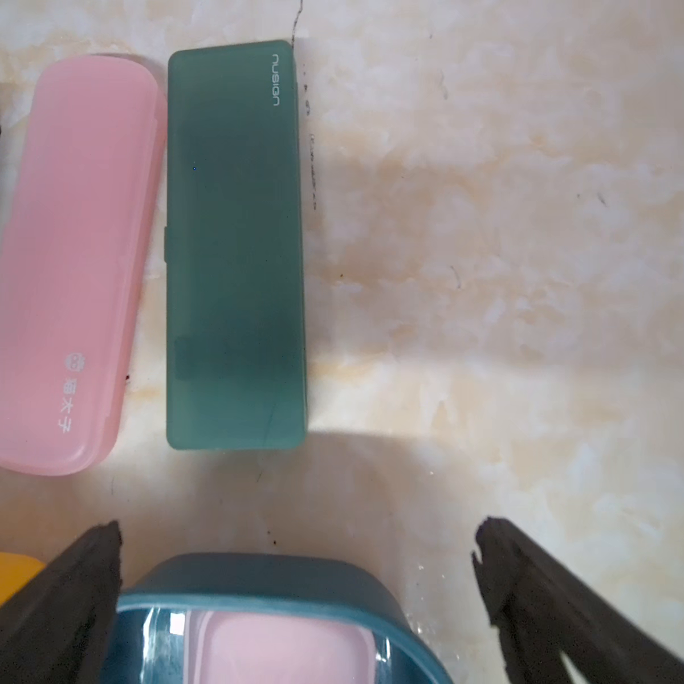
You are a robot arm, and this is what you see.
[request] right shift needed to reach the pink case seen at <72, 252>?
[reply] no
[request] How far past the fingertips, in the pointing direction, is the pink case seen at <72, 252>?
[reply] 0.150 m
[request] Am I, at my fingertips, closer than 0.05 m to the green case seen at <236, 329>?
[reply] no
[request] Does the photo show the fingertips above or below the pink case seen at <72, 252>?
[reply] below
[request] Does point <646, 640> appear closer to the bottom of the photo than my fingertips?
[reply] yes
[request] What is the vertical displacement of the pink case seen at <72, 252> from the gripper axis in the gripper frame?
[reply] up by 0.032 m
